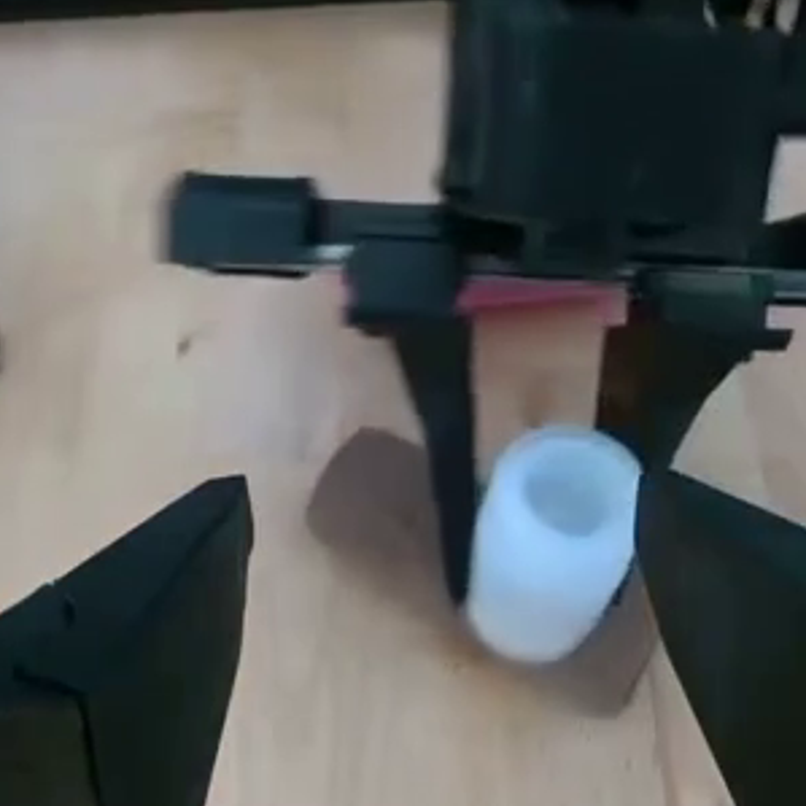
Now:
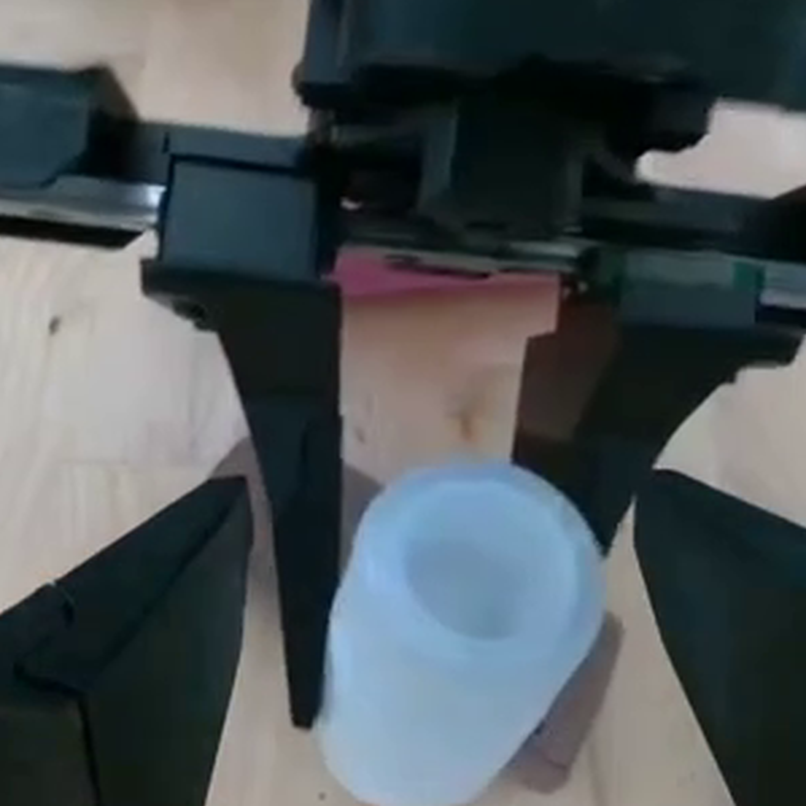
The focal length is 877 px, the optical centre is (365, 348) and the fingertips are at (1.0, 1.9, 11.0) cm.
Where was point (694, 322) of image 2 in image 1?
[715, 327]
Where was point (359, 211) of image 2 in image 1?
[479, 257]
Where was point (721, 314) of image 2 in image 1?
[738, 316]
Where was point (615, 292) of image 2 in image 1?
[661, 303]
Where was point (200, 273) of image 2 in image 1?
[385, 314]
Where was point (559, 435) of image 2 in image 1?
[627, 400]
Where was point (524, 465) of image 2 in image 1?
[602, 426]
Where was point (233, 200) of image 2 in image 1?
[401, 263]
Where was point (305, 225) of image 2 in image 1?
[448, 274]
